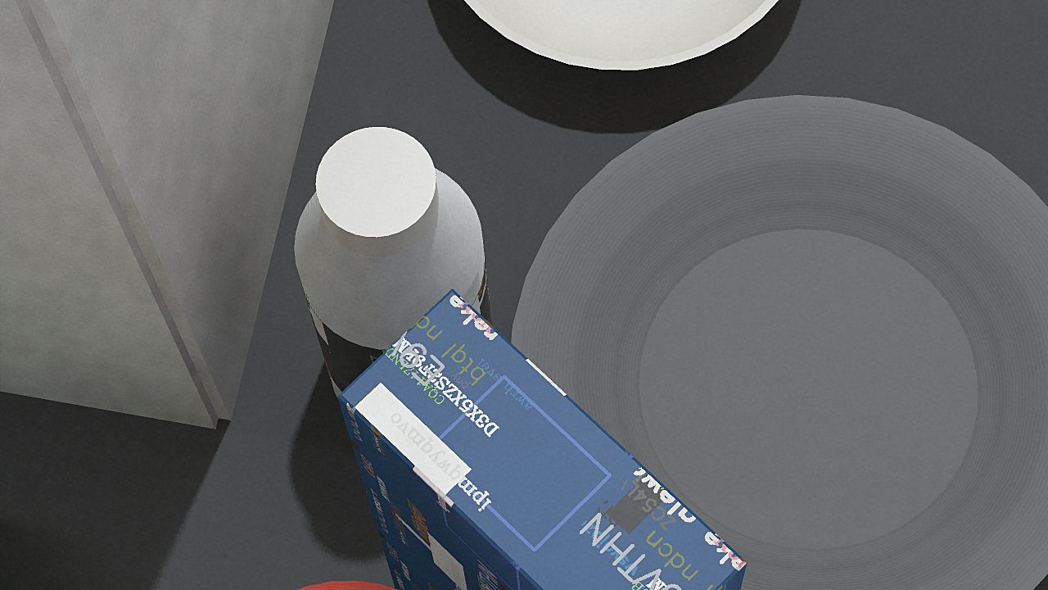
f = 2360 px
The distance between the lens and pixel <301, 300> is 0.721m.
The range from the camera to the plate located at <815, 341> is 0.708m.
Along the camera's viewing axis, the bottle located at <383, 247> is 0.590m out.
The bottle located at <383, 247> and pixel <643, 433> sit about 0.139m from each other.
The photo places pixel <458, 284> at a depth of 0.617m.
